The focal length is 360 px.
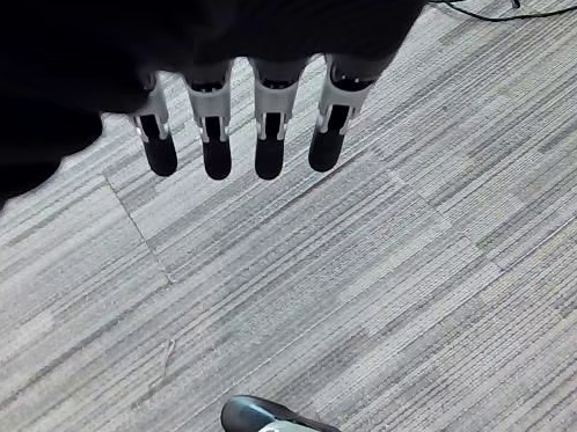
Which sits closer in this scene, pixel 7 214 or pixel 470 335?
pixel 470 335

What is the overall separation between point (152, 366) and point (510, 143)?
646 millimetres

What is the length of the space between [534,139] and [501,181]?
3.76 inches

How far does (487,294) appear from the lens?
1.707 feet

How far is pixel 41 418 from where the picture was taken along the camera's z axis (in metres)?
0.461

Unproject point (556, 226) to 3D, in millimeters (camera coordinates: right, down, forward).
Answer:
(387, 17, 561)

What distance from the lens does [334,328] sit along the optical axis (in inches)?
19.85

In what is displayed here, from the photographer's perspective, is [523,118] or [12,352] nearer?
[12,352]

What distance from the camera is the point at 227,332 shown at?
504 mm

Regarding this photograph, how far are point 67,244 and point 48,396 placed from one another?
233mm

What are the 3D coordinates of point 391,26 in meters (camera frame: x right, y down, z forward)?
(0.023, -0.043, 0.090)

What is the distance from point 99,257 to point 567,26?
35.46 inches

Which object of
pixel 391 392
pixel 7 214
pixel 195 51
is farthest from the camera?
pixel 7 214

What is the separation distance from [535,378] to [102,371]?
579 millimetres

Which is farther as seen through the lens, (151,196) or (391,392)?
(151,196)

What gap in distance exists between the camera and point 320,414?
0.458 metres

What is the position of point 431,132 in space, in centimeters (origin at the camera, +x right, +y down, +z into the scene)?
(23.2, -13.4, 63.2)

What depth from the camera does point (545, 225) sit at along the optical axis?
56.2 cm

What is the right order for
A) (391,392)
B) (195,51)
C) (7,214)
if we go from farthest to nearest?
(7,214), (391,392), (195,51)

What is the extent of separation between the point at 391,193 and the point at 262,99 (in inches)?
18.49

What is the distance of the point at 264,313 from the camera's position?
0.515 m

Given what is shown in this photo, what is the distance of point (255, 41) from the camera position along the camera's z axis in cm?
8.7

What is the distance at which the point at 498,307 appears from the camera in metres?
0.512
